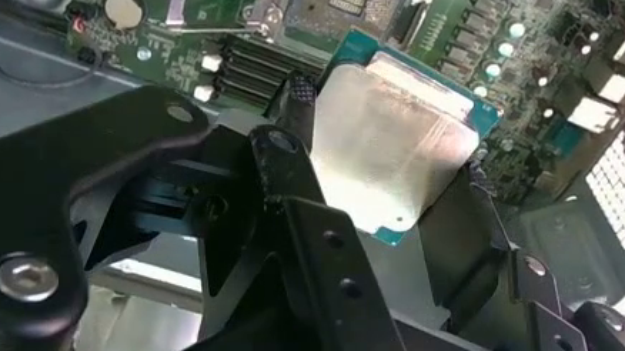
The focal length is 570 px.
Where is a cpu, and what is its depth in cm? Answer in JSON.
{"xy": [390, 137], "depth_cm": 13.9}
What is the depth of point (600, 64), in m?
0.315
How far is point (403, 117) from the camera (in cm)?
13.7
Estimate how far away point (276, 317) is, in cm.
7.9
